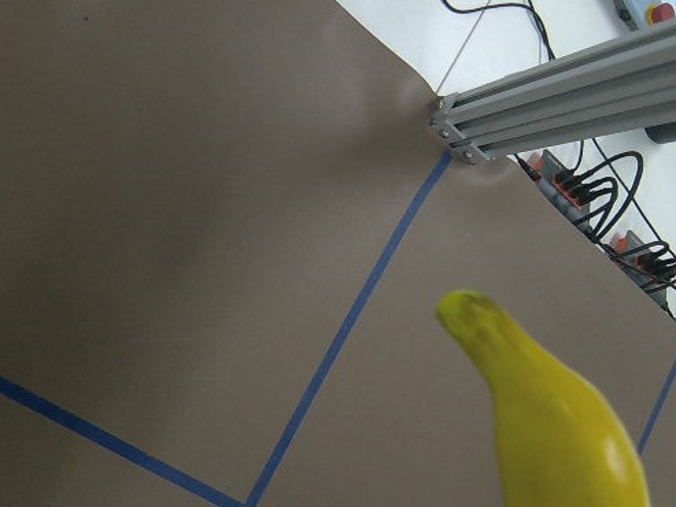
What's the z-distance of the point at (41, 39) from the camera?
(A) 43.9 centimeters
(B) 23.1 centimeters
A
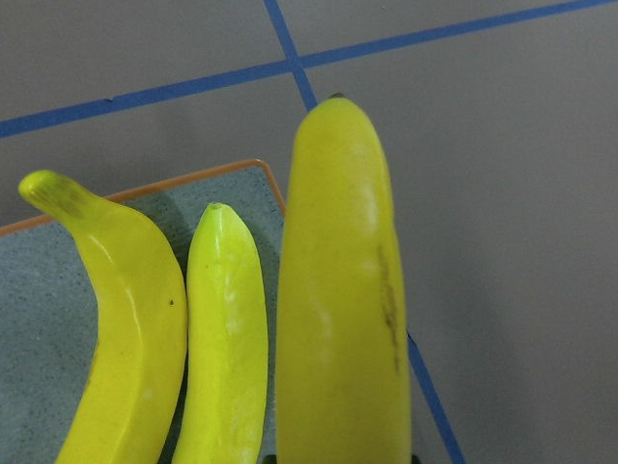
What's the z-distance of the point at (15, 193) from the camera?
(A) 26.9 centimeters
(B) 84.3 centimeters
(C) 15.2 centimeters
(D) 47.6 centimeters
A
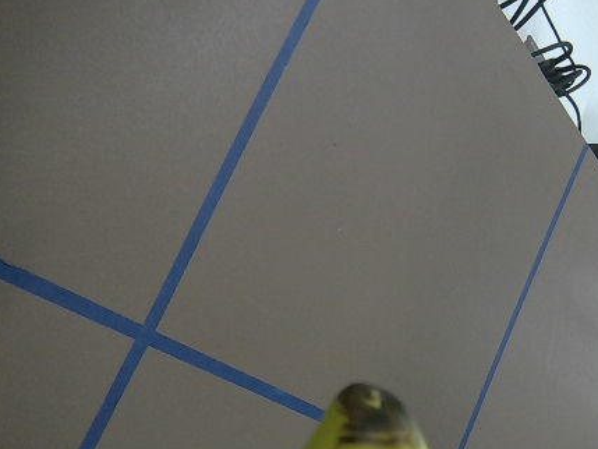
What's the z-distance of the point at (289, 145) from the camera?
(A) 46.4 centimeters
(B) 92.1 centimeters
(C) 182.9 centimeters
A
